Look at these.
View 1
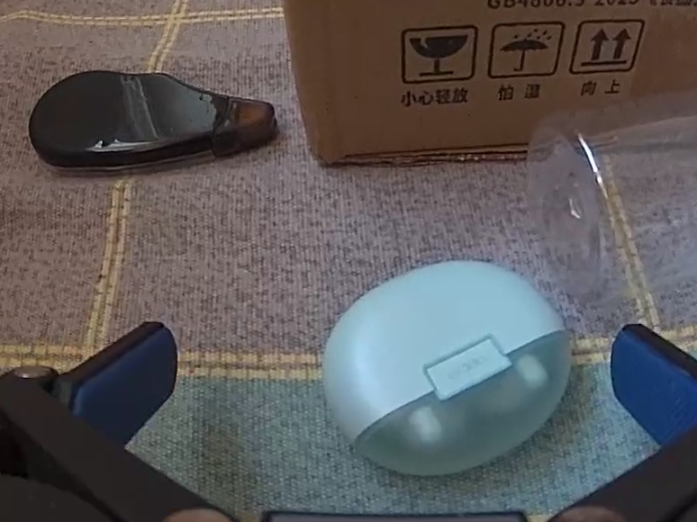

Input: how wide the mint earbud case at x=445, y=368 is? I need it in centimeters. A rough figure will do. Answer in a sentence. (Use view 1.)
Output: A grasp on the mint earbud case at x=445, y=368 requires a jaw opening of about 6 centimeters.
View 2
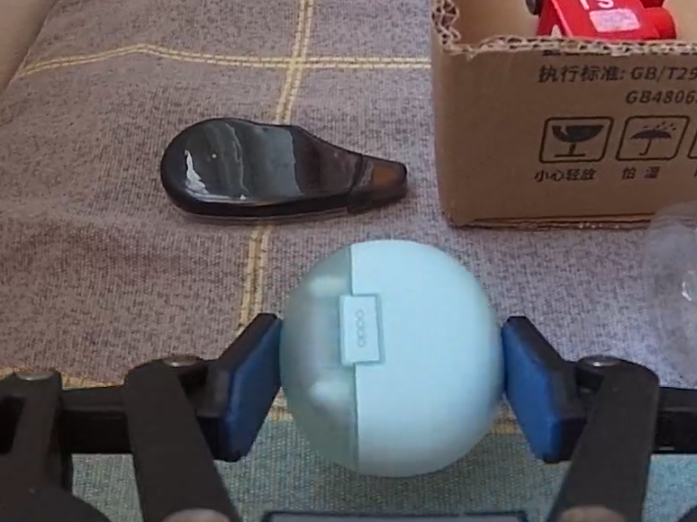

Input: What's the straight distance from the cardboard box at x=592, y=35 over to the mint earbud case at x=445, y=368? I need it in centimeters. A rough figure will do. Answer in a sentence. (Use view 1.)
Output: The 3D distance between the cardboard box at x=592, y=35 and the mint earbud case at x=445, y=368 comes to 10 centimeters.
